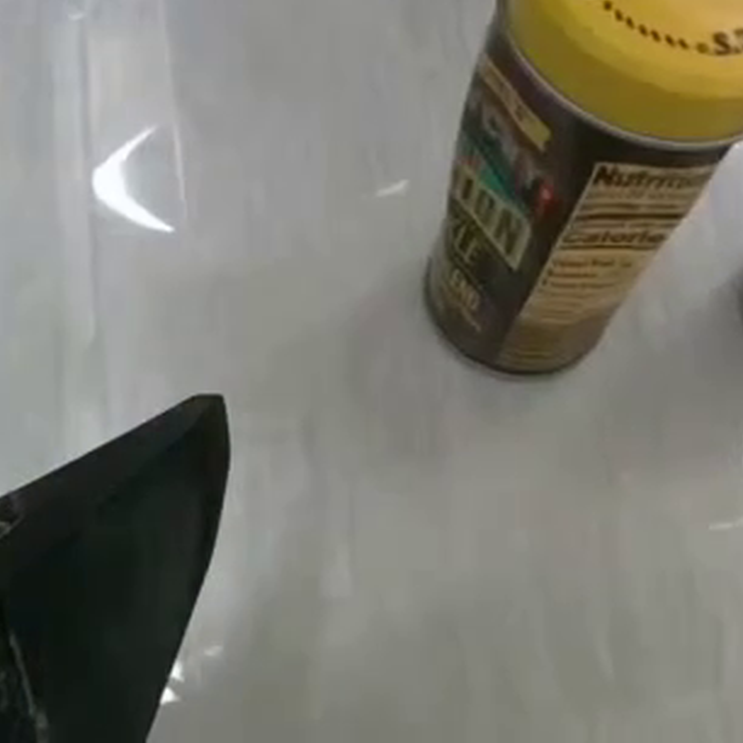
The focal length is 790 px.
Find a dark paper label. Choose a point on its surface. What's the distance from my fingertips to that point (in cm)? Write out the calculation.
Where the fingertips would meet: pixel (511, 438), depth ≈ 10.9 cm
Dark paper label: pixel (547, 246), depth ≈ 14.1 cm
Ahead = object depth − fingertip depth = 14.1 − 10.9 = 3.2 cm
Right of the fingertips ≈ 1.0 cm
Down from the fingertips ≈ -2.9 cm
Total distance = √(ahead² + right² + down²) = √(3.2² + 1.0² + (-2.9)²) = 4.4 cm
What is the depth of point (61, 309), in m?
0.194
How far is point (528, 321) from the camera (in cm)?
17.1
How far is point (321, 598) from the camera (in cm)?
17.2
